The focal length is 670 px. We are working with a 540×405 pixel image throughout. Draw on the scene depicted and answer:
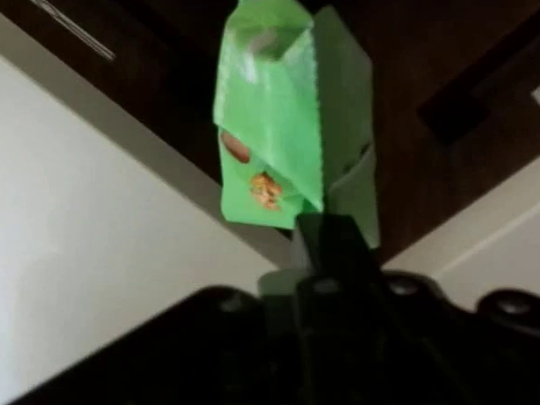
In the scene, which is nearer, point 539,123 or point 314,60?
point 314,60

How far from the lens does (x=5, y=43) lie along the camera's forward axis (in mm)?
333

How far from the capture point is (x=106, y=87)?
0.401m

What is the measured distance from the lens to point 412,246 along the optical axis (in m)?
0.442

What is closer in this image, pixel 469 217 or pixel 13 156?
pixel 13 156

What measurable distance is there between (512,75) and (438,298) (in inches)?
15.65

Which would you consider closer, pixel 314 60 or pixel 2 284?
pixel 314 60

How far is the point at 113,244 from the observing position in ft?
1.319

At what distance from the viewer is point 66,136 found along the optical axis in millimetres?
356

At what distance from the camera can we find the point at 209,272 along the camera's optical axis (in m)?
0.410

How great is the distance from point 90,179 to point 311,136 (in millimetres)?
242

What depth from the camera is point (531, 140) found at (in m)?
0.435

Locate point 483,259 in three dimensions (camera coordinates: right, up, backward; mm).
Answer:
(123, -33, -407)

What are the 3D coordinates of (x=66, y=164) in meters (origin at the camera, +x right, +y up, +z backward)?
(-0.115, 0.022, -0.368)

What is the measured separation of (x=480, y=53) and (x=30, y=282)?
0.371m

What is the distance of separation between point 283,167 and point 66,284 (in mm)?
296

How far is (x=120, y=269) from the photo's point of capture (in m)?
0.414

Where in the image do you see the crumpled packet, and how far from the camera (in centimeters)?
(270, 97), 16.0 centimeters
